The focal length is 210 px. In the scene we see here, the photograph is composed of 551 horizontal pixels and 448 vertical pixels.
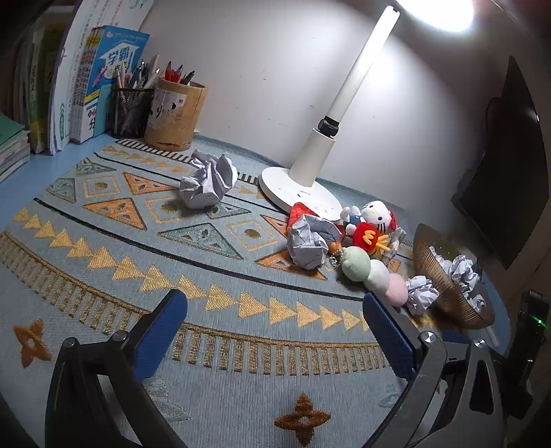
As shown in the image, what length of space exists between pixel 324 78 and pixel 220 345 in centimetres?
44.5

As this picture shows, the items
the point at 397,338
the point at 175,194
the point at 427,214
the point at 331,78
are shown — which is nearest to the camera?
the point at 397,338

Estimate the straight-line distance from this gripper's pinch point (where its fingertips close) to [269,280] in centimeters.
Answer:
7.2

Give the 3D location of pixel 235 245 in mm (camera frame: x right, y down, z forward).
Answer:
(-39, 16, 217)

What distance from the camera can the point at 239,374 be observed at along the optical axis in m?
0.120

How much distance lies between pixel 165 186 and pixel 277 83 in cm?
28.1

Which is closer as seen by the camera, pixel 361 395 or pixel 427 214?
pixel 361 395

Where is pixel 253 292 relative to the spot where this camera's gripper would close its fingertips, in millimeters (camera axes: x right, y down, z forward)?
(-17, 21, 51)

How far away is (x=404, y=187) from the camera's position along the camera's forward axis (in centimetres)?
47.1

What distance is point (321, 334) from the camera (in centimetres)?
17.2

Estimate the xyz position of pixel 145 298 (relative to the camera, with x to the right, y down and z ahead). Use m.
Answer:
(-0.096, 0.051, 0.133)

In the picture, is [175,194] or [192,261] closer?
[192,261]

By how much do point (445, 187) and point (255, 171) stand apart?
1.800ft

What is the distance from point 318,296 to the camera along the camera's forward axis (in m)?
0.208

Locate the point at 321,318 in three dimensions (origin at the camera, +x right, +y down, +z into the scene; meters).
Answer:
(0.047, 0.085, 0.188)

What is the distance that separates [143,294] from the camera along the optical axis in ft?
0.439

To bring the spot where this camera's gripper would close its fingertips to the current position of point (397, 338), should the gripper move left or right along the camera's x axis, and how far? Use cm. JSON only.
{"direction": "right", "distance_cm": 5.2}

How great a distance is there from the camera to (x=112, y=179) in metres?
0.208

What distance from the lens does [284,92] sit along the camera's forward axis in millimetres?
344

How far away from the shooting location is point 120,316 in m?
0.111

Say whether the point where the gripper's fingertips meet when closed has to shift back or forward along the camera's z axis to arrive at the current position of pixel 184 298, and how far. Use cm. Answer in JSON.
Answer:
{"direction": "back", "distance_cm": 2.8}

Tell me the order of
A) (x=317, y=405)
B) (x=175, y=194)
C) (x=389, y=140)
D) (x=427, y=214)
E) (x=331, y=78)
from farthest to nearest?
(x=427, y=214)
(x=389, y=140)
(x=331, y=78)
(x=175, y=194)
(x=317, y=405)

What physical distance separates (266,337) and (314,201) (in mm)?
247

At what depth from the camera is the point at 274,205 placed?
316 mm

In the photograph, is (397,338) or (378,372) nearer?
(397,338)

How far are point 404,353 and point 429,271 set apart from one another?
0.277 m

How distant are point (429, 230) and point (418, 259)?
14.1 cm
